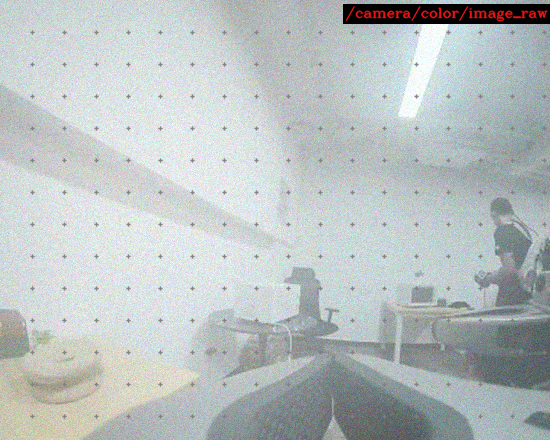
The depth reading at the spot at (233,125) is 1.7 metres.
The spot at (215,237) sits 1.8 metres from the camera.
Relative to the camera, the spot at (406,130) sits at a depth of 2.8 metres.
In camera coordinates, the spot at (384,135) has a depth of 3.0 metres.
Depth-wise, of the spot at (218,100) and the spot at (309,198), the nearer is the spot at (218,100).
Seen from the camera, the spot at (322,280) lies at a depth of 3.4 metres.
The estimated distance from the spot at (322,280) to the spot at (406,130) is 2.7 metres.
